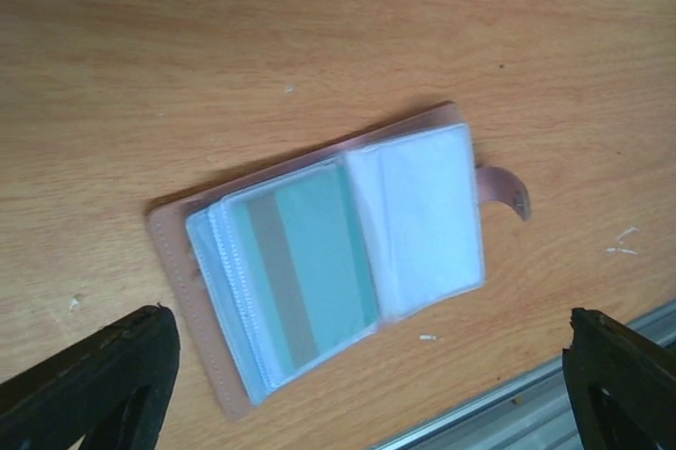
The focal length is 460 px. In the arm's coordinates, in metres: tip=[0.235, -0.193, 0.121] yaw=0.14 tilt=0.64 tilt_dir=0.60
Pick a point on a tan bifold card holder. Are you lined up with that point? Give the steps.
Tan bifold card holder: at (320, 248)
Where the gripper would land if lowered straight down: (229, 218)
Offset right in the image ≈ 0.040 m
Offset up in the image ≈ -0.020 m
Image right, in the arm's axes = (cos(yaw), sin(yaw)) = (cos(0.14), sin(0.14)) = (0.990, 0.140)
Image up, in the arm's axes = (-sin(yaw), cos(yaw)) = (-0.140, 0.990)
Move = offset right * image right + offset up * image up = 0.040 * (0.990, 0.140) + (-0.020) * (-0.140, 0.990) = (0.042, -0.014) m
Goal = tip + move = (0.235, -0.193) + (0.042, -0.014) = (0.277, -0.207) m
Length of the move = sqrt(0.042^2 + (-0.014)^2) = 0.044 m
Lined up (within 0.02 m)? 0.044 >= 0.02, so no
